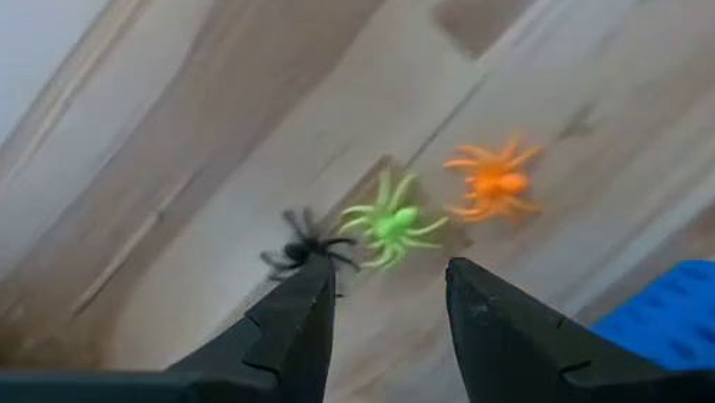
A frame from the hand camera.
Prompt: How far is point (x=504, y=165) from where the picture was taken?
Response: About 0.151 metres from the camera.

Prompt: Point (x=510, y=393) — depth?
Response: Approximately 0.074 metres.

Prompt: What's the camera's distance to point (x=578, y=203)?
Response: About 0.153 metres from the camera.

